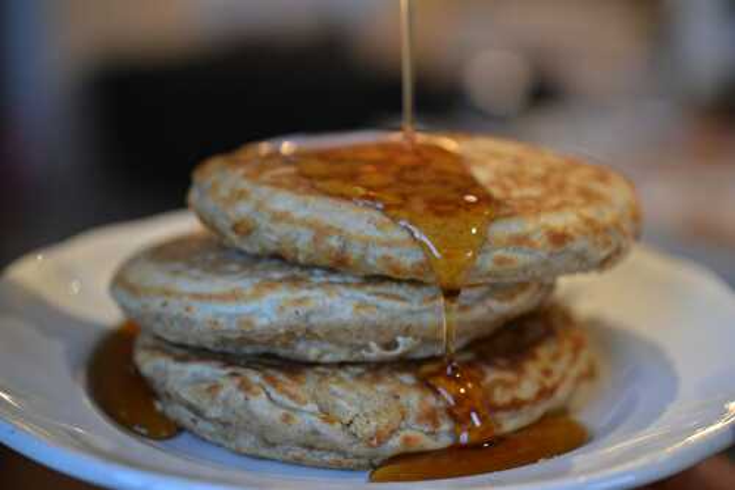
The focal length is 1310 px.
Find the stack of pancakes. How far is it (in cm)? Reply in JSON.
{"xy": [363, 305], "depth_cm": 29.5}
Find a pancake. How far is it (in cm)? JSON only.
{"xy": [363, 396], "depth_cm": 29.9}
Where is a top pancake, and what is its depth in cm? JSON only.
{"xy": [375, 245], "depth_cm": 29.0}
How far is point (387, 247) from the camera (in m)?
0.29
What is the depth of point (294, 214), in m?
0.30
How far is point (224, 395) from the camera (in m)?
0.30
